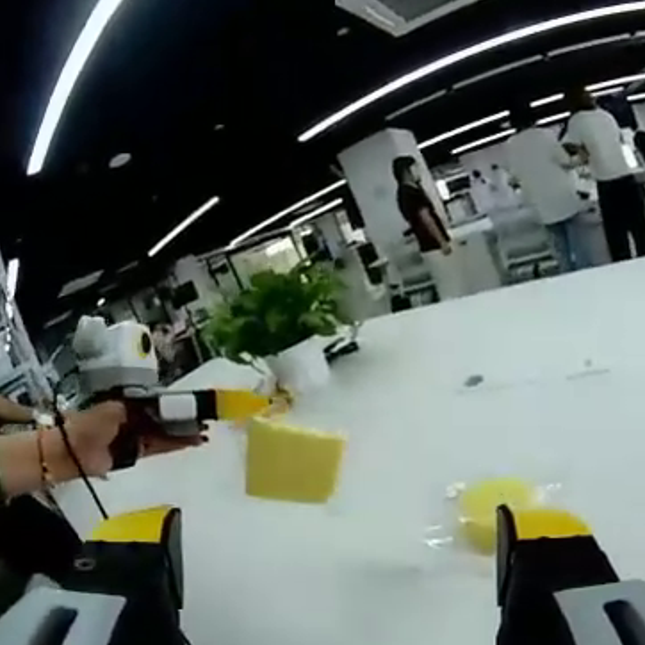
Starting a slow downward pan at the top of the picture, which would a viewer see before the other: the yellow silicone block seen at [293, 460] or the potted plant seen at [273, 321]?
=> the potted plant
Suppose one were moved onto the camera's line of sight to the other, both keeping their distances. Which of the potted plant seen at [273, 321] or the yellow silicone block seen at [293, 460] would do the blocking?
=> the yellow silicone block
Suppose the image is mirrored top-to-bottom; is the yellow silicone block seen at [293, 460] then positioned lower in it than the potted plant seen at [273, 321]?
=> no
